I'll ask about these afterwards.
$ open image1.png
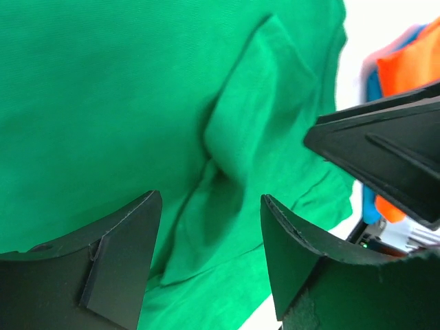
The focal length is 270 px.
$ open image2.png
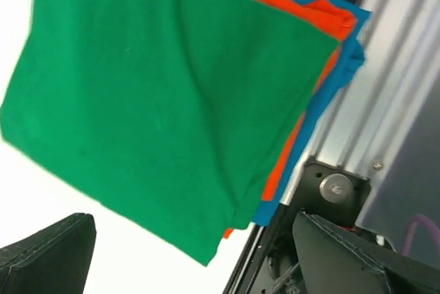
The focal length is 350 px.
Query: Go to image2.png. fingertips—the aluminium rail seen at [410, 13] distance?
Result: 30 cm.
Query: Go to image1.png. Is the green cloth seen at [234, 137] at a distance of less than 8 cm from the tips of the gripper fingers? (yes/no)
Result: yes
